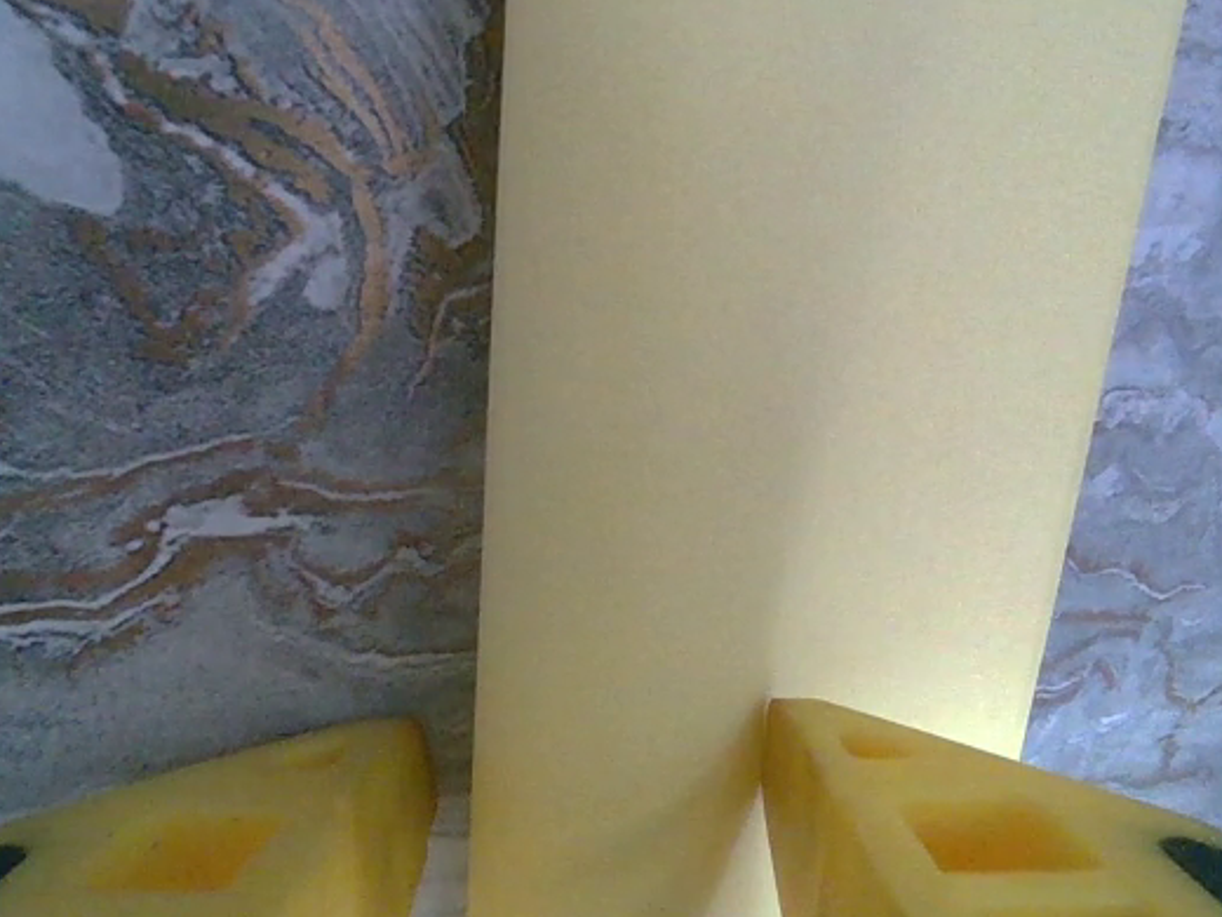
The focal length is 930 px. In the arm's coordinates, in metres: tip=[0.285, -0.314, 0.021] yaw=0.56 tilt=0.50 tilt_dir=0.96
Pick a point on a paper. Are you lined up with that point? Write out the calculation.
Paper: at (816, 266)
Going straight down, the gripper lands at: (581, 752)
Offset right in the picture ≈ 0.023 m
Offset up in the picture ≈ 0.047 m
Picture right, in the arm's axes = (cos(yaw), sin(yaw)) = (cos(0.56), sin(0.56)) = (0.847, 0.531)
Picture up, in the arm's axes = (-sin(yaw), cos(yaw)) = (-0.531, 0.847)
Move = offset right × picture right + offset up × picture up = 0.023 × (0.847, 0.531) + 0.047 × (-0.531, 0.847) = (-0.005, 0.052) m
Target = tip + move = (0.285, -0.314) + (-0.005, 0.052) = (0.280, -0.262) m
Length of the move = √((-0.005)² + 0.052²) = 0.052 m
Lined up (within 0.02 m)? 0.052 ≥ 0.02, so no
